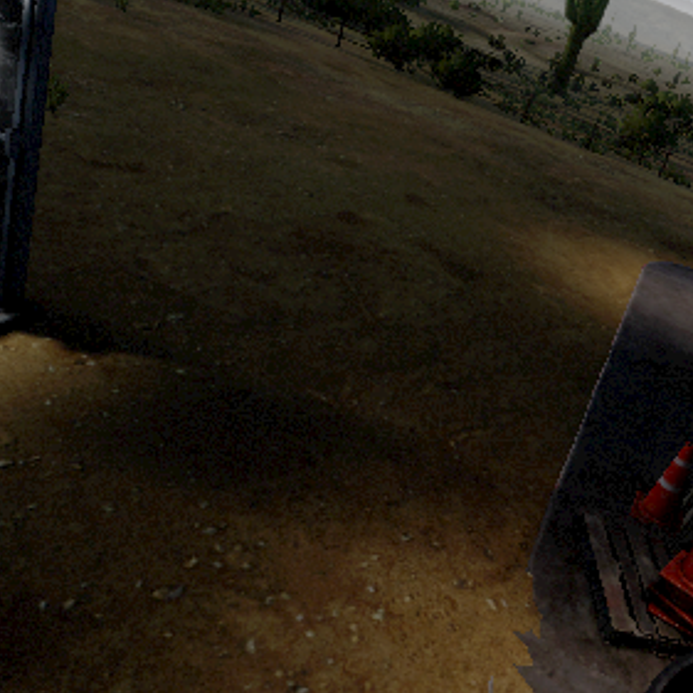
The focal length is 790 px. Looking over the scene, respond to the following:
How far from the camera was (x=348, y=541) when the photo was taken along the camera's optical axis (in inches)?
200

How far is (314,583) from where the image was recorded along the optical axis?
475 centimetres

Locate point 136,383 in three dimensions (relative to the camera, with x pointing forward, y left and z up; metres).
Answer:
(6.22, 1.46, -0.25)

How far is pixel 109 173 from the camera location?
1004 centimetres

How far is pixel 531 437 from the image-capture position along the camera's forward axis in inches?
268

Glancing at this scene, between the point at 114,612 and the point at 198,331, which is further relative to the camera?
the point at 198,331

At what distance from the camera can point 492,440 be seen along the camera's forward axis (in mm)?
6623

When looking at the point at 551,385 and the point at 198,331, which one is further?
the point at 551,385

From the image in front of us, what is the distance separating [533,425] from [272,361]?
236 centimetres

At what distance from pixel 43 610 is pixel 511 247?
8769mm

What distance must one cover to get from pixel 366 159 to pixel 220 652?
36.0ft

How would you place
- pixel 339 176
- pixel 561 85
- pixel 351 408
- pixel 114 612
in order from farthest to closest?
pixel 561 85, pixel 339 176, pixel 351 408, pixel 114 612

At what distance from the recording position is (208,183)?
1071 cm

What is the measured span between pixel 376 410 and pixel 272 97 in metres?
11.8

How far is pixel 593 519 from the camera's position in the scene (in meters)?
5.63

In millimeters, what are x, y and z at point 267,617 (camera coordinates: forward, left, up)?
(4434, 378, -1432)

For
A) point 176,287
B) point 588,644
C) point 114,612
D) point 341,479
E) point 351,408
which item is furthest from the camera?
point 176,287

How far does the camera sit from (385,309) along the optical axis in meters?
8.48

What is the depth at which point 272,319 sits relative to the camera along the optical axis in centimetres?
764

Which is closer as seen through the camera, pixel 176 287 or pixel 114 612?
pixel 114 612

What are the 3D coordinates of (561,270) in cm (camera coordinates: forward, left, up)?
(1139, -322, 115)

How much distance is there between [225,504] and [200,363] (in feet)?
5.59

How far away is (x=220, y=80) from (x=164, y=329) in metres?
11.2
